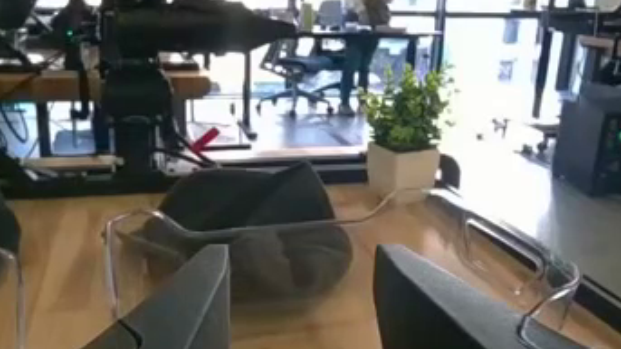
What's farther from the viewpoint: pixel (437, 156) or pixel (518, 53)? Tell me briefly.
That would be pixel (518, 53).
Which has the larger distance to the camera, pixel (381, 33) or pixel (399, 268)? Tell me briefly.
That would be pixel (381, 33).
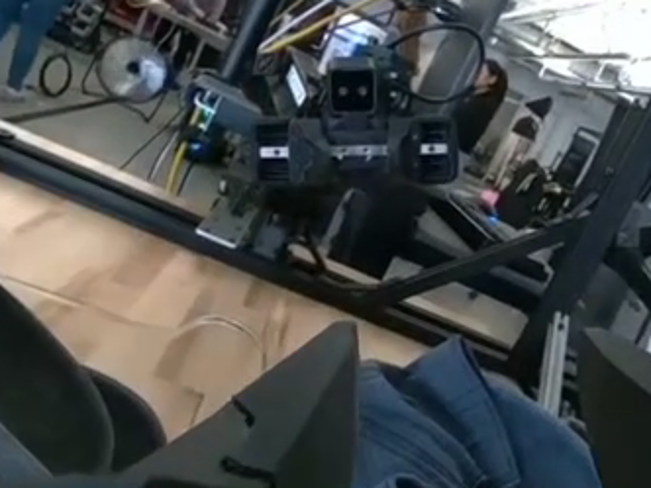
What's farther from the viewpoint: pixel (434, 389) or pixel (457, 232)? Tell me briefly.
That would be pixel (457, 232).
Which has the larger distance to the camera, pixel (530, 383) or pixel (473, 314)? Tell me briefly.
That would be pixel (473, 314).
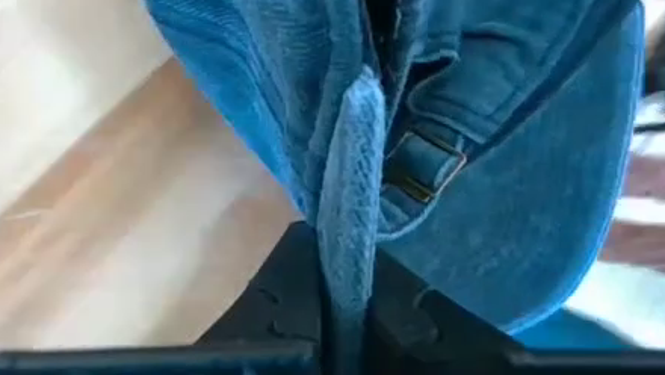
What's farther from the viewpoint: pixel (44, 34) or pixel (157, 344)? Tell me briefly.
That would be pixel (157, 344).
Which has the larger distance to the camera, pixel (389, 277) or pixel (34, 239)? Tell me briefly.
That would be pixel (34, 239).
